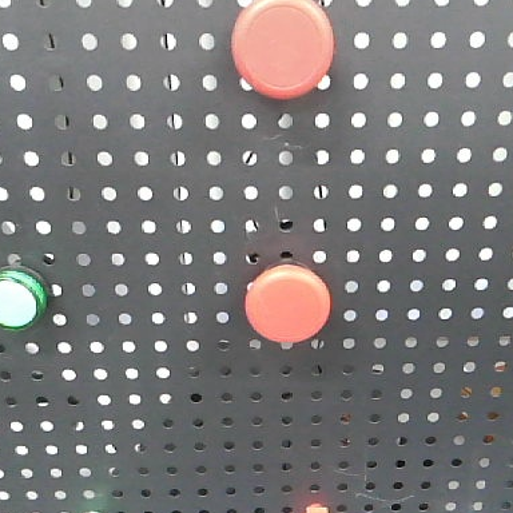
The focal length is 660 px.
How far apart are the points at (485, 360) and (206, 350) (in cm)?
14.4
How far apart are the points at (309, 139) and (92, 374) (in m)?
0.16
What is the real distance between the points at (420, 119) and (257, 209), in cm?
8.2
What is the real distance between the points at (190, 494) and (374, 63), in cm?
24.6
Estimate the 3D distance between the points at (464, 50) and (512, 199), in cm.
7.0
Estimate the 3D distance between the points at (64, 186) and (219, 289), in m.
0.08
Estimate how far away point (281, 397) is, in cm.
34.6
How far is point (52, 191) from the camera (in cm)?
29.4
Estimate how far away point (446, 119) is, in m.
0.28
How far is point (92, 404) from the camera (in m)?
0.34
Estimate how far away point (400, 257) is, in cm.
31.0
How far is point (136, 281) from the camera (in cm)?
31.3
